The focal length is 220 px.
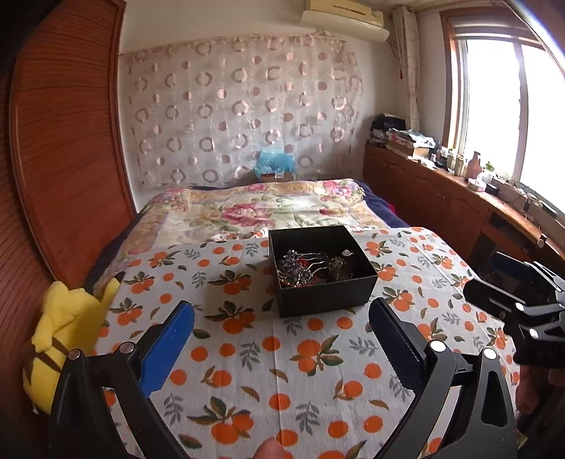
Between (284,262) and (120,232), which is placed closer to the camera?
(284,262)

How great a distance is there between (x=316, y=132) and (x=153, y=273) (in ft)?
6.607

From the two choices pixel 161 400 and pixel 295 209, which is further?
pixel 295 209

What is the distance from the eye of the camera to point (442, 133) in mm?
1391

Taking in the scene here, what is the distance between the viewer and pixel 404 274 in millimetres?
336

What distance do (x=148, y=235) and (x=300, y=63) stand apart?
191.1 cm

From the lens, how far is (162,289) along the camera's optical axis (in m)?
0.302

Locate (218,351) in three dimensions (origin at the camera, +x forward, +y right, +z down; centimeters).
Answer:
(22.5, -7.5, 13.2)

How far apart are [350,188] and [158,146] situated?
5.781 feet

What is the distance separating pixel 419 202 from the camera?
56.96 inches

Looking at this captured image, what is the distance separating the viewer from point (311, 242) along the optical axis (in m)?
0.354

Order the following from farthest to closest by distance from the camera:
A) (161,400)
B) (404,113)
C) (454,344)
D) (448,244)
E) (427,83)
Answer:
(404,113), (427,83), (448,244), (454,344), (161,400)

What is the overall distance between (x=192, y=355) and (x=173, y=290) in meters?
0.121

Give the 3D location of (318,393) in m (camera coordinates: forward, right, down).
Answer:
(0.184, 0.038, 0.161)

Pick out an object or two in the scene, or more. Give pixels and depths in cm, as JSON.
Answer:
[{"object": "bed", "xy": [247, 353], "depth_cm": 22.6}]

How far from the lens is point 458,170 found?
3.987 ft

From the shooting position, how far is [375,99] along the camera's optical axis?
178.4 centimetres

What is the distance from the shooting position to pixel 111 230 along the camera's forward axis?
2.794 feet
